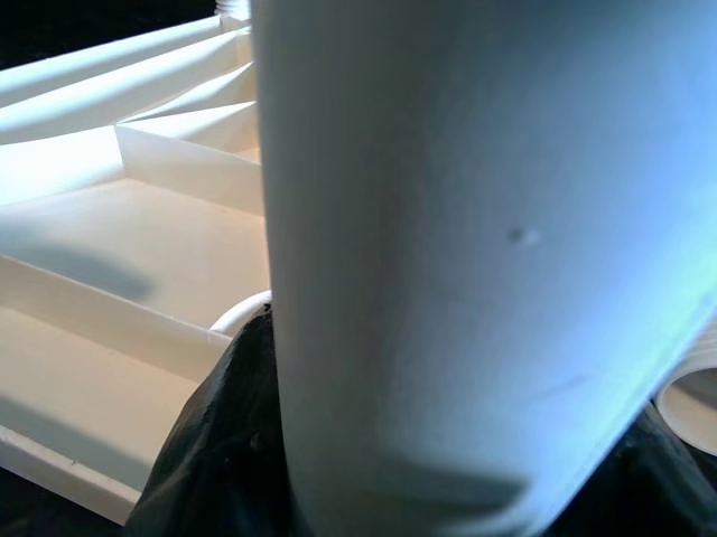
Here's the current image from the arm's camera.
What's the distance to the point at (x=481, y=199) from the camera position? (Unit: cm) about 4.5 cm
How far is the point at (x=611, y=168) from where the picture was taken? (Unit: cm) about 4.4 cm
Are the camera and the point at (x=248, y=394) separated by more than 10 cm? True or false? false
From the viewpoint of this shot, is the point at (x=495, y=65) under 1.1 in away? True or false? false
